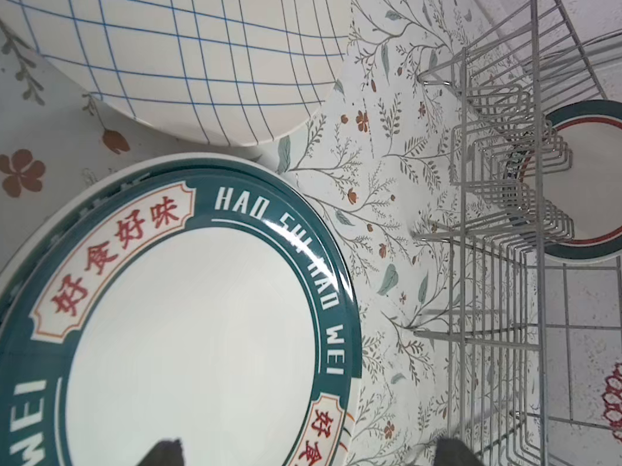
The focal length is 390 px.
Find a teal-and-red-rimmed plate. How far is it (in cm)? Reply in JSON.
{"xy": [615, 190], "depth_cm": 44.6}
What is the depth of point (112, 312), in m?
0.17
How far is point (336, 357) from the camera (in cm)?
24.2
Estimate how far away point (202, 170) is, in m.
0.17
